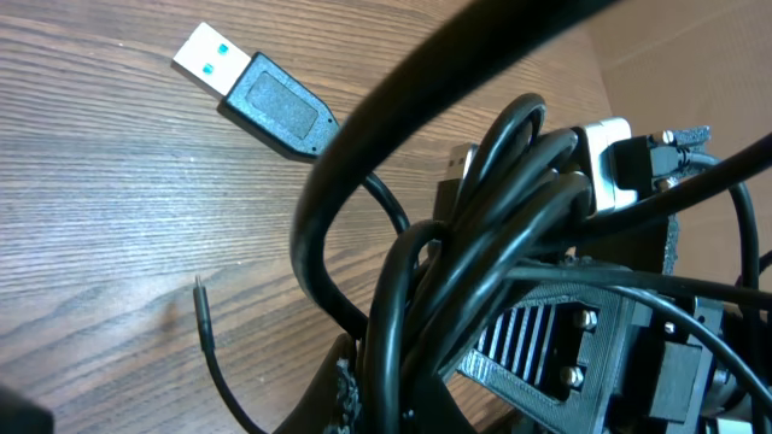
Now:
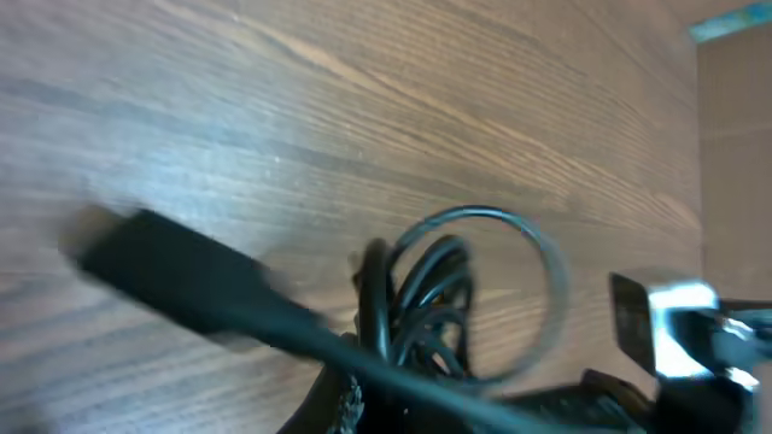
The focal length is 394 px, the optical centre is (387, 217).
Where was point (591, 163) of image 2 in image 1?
[499, 110]
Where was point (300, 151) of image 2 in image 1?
[212, 148]
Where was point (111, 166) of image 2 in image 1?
[33, 192]
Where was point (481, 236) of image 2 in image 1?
[407, 192]
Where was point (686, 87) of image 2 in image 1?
[576, 27]
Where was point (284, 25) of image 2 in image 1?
[168, 42]
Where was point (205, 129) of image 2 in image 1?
[116, 145]
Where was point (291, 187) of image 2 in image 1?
[211, 181]
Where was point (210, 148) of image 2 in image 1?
[125, 161]
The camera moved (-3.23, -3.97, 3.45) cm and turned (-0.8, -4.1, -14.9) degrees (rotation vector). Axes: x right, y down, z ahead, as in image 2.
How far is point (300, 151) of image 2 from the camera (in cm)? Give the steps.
Same point in image 1: (212, 148)
Lens distortion: small
Without the rotation = (212, 148) rotated by (0.8, 4.1, 14.9) degrees = (267, 106)
Shift in y = 106 - 151 = -45 px
Pixels from centre = 106 - 217 = -111 px
Depth = (focal length · move down - pixels from centre · move ahead) / shift = (394 · (-3.97) - (-111) · 3.45) / (-45) = (-1564.18 - (-382.95)) / (-45) = -1181.23 / (-45) = 26.2 cm
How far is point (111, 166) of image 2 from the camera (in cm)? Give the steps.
Same point in image 1: (33, 192)
Lens distortion: small
Without the rotation = (33, 192) rotated by (0.8, 4.1, 14.9) degrees = (98, 106)
Shift in y = 106 - 166 = -60 px
Pixels from centre = 106 - 217 = -111 px
Depth = (focal length · move down - pixels from centre · move ahead) / shift = (394 · (-3.97) - (-111) · 3.45) / (-60) = (-1564.18 - (-382.95)) / (-60) = -1181.23 / (-60) = 19.7 cm
